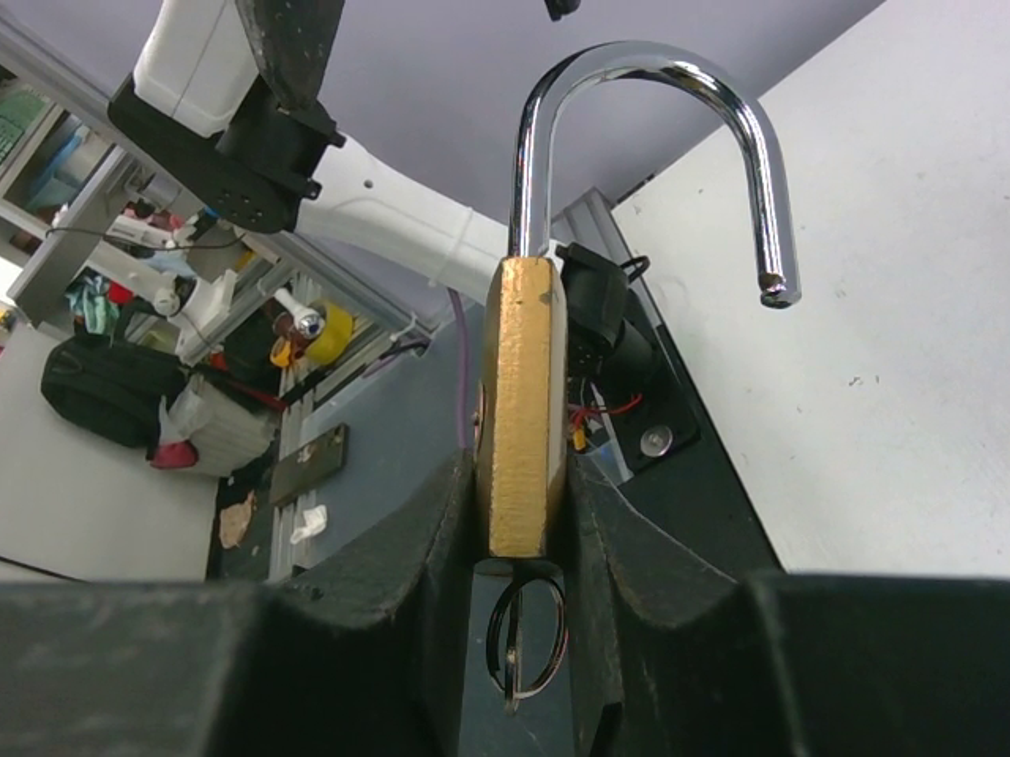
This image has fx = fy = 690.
How wide should I open the fingers to get around the brass padlock?
Answer: Approximately 1.4 cm.
What's the span of the brass padlock along its longest direction?
Answer: Approximately 5.2 cm.
Depth of the brass padlock from the viewer?
Answer: Approximately 11.2 cm.
